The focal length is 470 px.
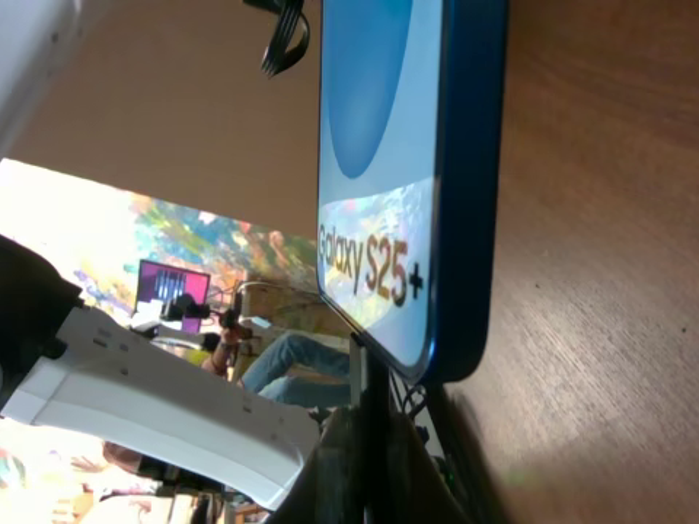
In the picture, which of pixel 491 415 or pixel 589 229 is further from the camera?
pixel 491 415

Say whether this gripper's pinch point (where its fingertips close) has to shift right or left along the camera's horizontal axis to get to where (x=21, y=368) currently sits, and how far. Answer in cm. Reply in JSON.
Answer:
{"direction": "left", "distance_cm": 18.0}

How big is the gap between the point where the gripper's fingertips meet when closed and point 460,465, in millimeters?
379

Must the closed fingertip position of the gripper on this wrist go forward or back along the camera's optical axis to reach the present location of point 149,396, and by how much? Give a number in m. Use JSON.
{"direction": "forward", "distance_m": 0.200}

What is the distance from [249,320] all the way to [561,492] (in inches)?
83.79

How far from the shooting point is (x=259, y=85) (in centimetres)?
75.5

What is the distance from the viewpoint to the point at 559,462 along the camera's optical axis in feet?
1.098

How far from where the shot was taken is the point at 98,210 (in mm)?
2464

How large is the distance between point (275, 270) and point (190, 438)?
245.6 centimetres

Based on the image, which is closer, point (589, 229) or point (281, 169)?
point (589, 229)

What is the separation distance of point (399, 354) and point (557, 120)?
43.2 centimetres

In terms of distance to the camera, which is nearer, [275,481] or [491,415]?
[275,481]

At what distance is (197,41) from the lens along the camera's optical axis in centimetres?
72.2

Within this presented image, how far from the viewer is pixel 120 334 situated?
316 millimetres

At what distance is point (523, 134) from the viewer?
47.0 centimetres

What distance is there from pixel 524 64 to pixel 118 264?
2554mm

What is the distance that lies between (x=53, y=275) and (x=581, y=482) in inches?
14.66

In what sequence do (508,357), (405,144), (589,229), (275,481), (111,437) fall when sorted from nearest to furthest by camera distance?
(405,144) → (111,437) → (275,481) → (589,229) → (508,357)

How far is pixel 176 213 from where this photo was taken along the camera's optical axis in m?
2.521

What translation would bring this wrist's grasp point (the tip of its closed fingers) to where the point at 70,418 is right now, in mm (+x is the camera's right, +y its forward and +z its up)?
(-169, 192, -57)

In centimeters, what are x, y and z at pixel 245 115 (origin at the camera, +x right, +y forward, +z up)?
(-16.6, 77.2, 23.6)

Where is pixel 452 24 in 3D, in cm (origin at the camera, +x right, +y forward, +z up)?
(1.1, 4.8, 2.5)

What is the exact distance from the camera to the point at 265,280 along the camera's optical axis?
276.0 cm

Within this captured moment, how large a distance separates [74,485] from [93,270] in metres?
1.532

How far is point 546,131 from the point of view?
1.426ft

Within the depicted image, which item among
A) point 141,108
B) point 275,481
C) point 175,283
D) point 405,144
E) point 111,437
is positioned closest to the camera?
point 405,144

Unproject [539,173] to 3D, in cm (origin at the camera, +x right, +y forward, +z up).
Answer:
(17.8, 43.0, 8.2)
